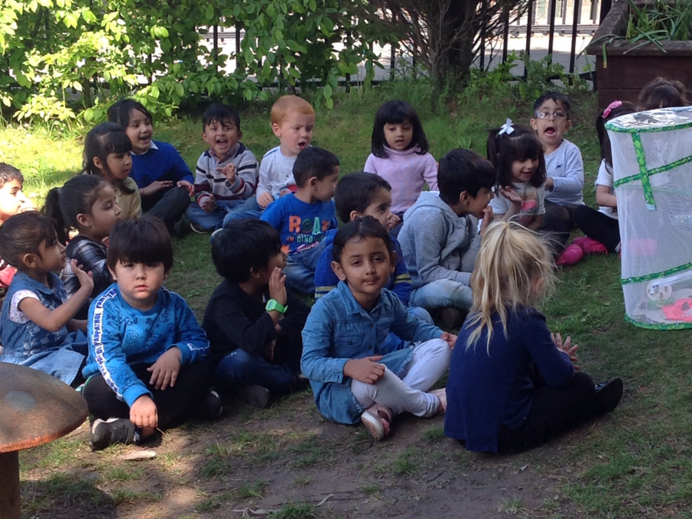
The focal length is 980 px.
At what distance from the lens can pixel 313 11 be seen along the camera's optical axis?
30.3 feet

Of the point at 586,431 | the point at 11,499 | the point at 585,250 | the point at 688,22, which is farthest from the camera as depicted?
the point at 688,22

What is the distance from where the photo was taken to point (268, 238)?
458cm

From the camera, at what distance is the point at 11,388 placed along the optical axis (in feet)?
10.3

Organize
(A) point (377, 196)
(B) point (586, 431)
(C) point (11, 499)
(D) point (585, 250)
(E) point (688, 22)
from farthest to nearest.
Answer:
(E) point (688, 22) → (D) point (585, 250) → (A) point (377, 196) → (B) point (586, 431) → (C) point (11, 499)

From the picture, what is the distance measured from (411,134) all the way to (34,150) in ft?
13.8

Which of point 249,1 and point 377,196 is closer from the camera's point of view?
point 377,196

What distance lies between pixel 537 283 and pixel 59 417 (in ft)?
5.87

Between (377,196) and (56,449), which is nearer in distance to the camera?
(56,449)

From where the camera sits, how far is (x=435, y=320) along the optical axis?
5282mm

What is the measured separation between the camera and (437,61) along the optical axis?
924 centimetres

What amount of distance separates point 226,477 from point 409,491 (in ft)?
2.55

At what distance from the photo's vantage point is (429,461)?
392 centimetres

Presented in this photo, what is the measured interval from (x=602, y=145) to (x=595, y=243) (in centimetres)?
80

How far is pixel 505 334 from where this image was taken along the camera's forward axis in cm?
372

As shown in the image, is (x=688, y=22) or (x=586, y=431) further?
(x=688, y=22)

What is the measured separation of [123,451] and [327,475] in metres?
0.95

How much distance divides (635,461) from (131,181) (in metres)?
3.99

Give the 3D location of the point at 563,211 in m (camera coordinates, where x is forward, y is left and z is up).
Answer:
(6.07, -1.37, 0.30)

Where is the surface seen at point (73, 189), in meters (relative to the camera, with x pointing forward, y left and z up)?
(5.11, 1.39, 0.36)

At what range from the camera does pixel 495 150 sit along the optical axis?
5.78 metres

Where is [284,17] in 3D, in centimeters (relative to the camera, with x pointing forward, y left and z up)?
(926, 57, 227)

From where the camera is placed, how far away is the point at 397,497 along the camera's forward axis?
367 cm
